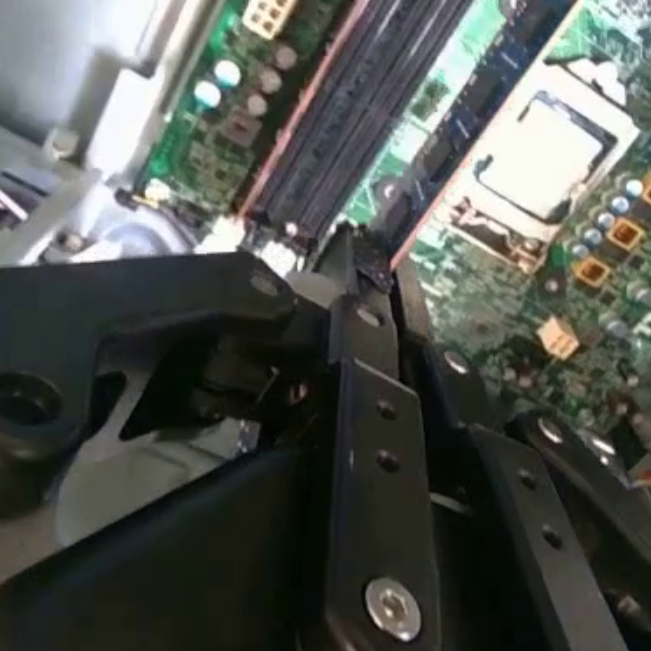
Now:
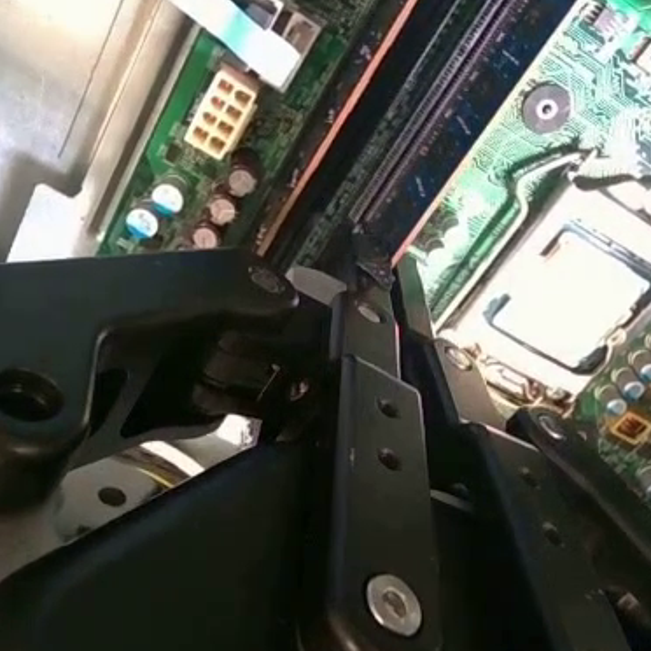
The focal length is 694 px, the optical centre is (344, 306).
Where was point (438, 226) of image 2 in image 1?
[435, 98]
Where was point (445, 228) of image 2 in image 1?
[440, 98]
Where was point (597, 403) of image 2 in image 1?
[565, 254]
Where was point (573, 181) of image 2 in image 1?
[540, 60]
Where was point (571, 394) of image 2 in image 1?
[544, 243]
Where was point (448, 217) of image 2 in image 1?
[443, 90]
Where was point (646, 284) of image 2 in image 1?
[599, 145]
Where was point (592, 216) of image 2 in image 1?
[555, 88]
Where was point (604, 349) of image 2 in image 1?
[568, 202]
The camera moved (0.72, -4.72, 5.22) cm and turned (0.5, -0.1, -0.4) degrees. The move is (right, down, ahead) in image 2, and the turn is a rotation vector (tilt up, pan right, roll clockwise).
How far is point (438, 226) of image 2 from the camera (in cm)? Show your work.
Match in image 1: (435, 98)
Lens distortion: small
Without the rotation = (435, 98) rotated by (-0.5, 0.1, 0.4) degrees = (437, 105)
Disparity in y = 105 − 226 = -121 px
Pixels from centre = 105 − 306 = -201 px
Depth = (focal length × move down − pixels from centre × move ahead) ÷ disparity = (694 × (-4.72) − (-201) × 5.22) ÷ (-121) = (-3275.68 − (-1049.22)) ÷ (-121) = -2226.46 ÷ (-121) = 18.4 cm
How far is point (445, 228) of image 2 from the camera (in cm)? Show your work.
Match in image 1: (440, 98)
Lens distortion: small
Without the rotation = (440, 98) rotated by (-0.5, 0.1, 0.4) degrees = (442, 105)
Disparity in y = 105 − 228 = -123 px
Pixels from centre = 105 − 306 = -201 px
Depth = (focal length × move down − pixels from centre × move ahead) ÷ disparity = (694 × (-4.72) − (-201) × 5.22) ÷ (-123) = (-3275.68 − (-1049.22)) ÷ (-123) = -2226.46 ÷ (-123) = 18.1 cm
